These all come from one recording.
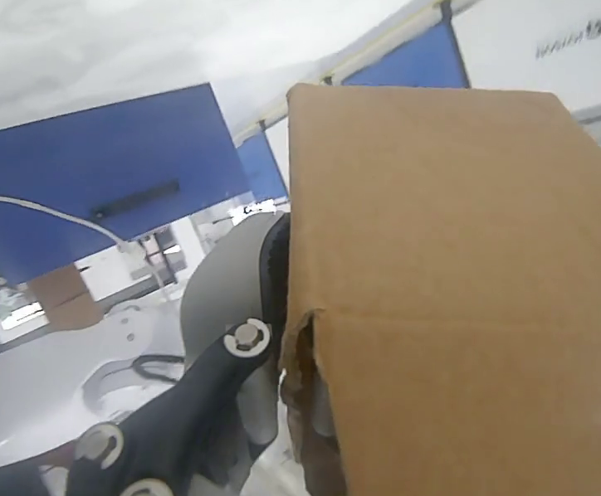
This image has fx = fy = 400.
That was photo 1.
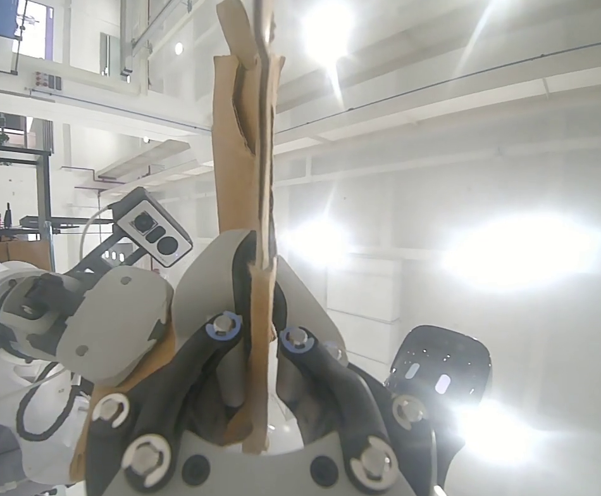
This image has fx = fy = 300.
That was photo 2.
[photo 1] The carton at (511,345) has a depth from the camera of 7.2 cm.
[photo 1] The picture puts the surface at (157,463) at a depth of 6.6 cm.
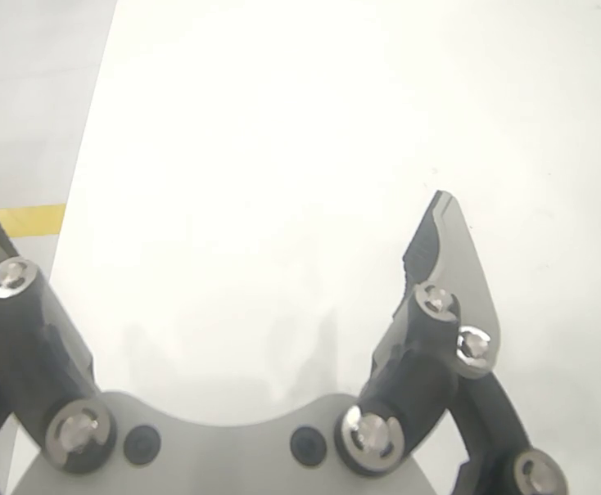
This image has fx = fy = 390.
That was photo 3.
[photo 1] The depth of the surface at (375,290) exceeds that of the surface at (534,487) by 2.0 cm.
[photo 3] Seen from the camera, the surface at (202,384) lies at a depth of 25.8 cm.
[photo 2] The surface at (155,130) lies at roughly 581.1 cm from the camera.
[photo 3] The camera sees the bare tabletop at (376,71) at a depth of 36.6 cm.
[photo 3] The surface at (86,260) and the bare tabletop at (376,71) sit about 30.9 cm from each other.
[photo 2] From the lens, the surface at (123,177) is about 744.6 cm away.
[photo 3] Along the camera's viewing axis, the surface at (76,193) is 31.5 cm out.
